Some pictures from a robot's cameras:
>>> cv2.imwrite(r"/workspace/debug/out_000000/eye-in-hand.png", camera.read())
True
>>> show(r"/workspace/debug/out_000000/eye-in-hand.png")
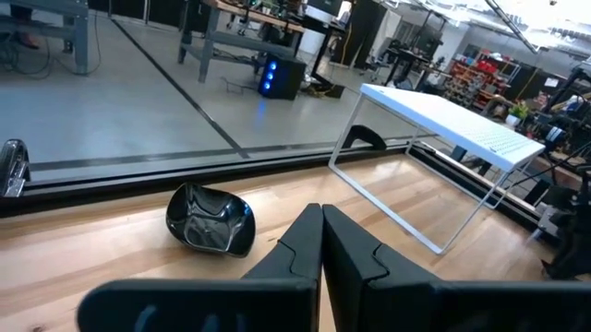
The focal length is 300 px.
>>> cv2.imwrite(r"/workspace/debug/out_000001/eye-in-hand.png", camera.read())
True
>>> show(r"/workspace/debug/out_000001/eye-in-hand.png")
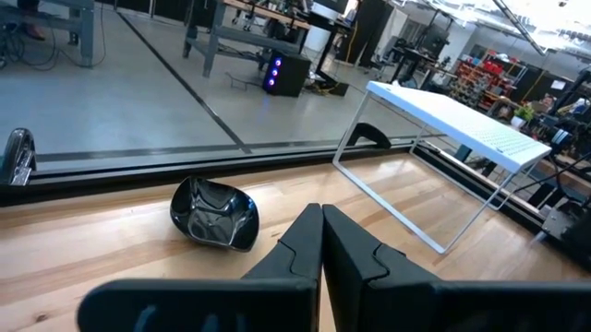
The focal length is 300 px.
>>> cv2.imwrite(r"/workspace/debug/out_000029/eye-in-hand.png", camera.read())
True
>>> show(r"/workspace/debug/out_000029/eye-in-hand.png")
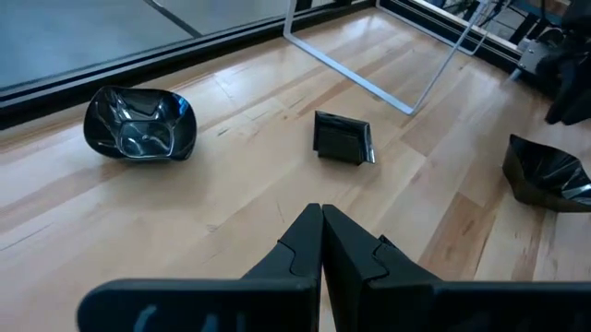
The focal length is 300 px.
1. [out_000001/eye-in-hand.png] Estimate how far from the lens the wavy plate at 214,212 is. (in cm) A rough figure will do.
~30 cm.
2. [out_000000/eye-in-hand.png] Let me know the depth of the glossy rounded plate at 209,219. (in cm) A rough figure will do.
~30 cm.
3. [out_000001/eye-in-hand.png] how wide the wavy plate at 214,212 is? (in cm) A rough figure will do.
~8 cm.
